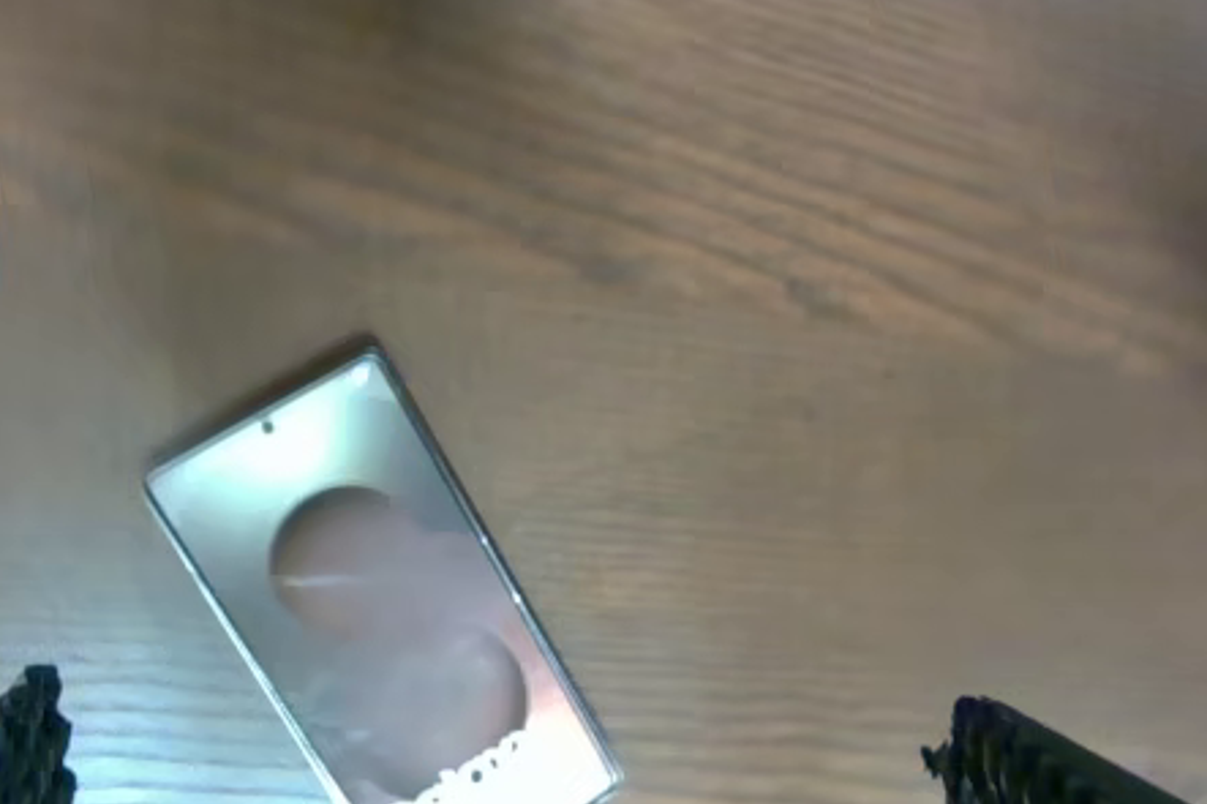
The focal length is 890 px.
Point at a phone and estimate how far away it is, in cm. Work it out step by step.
Location: (311, 505)
Endpoints: (273, 704), (509, 567)
Apparent size = sqrt((509 - 273)^2 + (704 - 567)^2) = 273 px
Physical size: about 8.0 cm
Depth = focal length * physical size / apparent size = 890 * 8.0 / 273 = 26.1 cm
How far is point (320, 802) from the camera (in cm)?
26.9
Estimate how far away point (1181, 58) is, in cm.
38.3
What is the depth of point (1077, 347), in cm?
36.4
